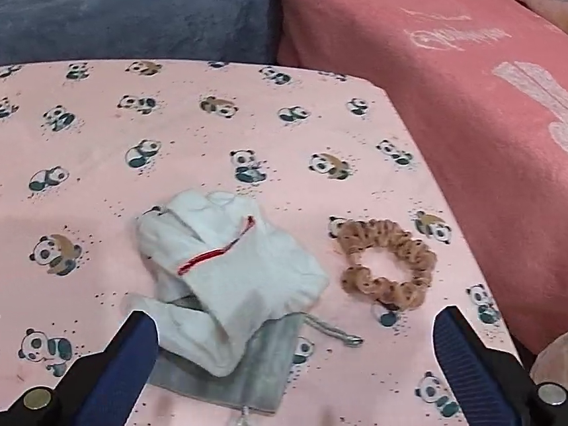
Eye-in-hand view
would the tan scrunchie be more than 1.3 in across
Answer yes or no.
Yes
